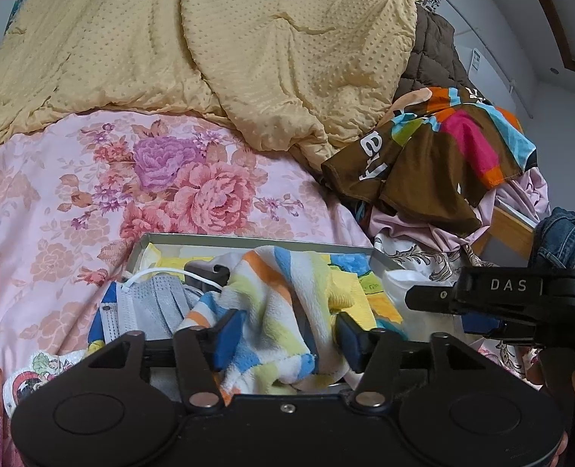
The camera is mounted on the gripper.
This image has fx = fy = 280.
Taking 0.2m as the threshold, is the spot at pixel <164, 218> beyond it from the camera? Yes.
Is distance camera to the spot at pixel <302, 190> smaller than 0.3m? No.
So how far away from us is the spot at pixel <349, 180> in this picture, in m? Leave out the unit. 0.548
